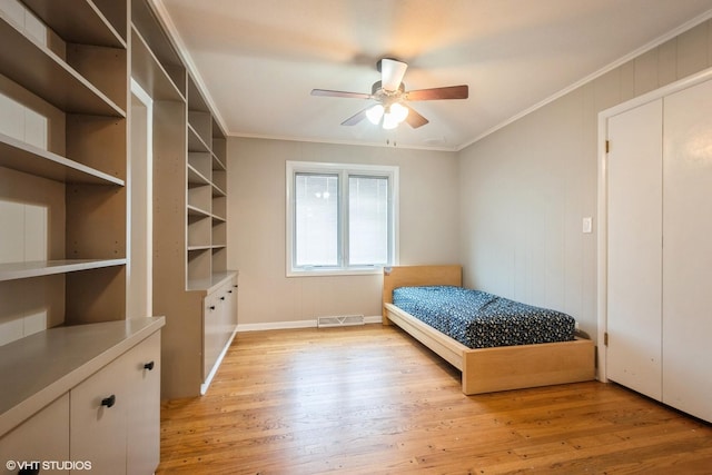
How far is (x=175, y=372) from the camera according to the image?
2.24 m

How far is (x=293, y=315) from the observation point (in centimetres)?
400

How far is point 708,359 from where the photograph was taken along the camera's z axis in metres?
1.87

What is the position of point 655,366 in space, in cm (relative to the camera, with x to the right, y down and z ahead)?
(208, 90, 214)

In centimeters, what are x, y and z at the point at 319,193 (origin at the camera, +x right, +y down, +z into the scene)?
(-49, -60, 417)

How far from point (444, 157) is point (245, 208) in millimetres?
2881

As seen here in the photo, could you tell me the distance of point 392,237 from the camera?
436 centimetres

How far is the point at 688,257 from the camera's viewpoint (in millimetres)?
1963

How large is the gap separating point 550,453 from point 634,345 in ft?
4.01

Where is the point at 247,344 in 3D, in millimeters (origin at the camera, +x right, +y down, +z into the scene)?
(-1188, 1169, 3371)

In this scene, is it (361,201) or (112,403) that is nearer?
(112,403)

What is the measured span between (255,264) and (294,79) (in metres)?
2.27

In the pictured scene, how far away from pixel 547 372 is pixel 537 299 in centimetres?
87

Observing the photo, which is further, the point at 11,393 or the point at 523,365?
the point at 523,365

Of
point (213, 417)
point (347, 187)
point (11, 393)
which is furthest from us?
point (347, 187)

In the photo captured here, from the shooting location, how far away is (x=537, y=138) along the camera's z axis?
3.09 meters

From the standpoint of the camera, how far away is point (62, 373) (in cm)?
85

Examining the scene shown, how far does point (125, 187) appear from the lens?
1393 mm

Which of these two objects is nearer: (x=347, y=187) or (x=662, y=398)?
(x=662, y=398)

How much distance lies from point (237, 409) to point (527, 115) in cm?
372

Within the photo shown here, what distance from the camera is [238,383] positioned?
2.47m

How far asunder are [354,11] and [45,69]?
58.3 inches

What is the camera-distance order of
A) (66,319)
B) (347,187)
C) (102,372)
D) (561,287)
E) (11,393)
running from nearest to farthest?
(11,393) → (102,372) → (66,319) → (561,287) → (347,187)
